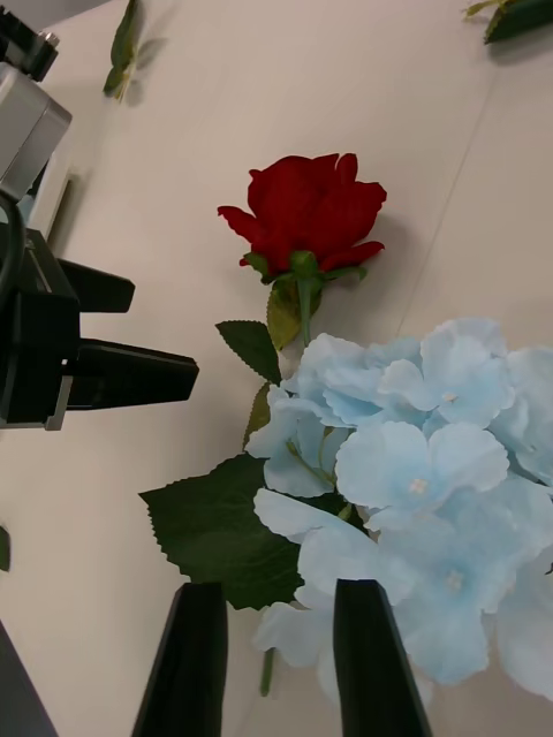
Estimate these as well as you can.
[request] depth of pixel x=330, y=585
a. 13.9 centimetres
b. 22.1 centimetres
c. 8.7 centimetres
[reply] a.
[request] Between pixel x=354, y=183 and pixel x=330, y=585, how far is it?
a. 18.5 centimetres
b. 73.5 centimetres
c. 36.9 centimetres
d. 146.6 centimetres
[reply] a.
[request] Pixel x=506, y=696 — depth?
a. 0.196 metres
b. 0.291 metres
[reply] a.
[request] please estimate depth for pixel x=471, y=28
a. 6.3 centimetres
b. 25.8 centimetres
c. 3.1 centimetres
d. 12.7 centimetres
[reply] b.
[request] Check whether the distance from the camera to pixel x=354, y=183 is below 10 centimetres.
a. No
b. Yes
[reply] a.
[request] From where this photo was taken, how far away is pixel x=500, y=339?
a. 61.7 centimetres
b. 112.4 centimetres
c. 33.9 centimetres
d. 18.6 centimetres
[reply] d.
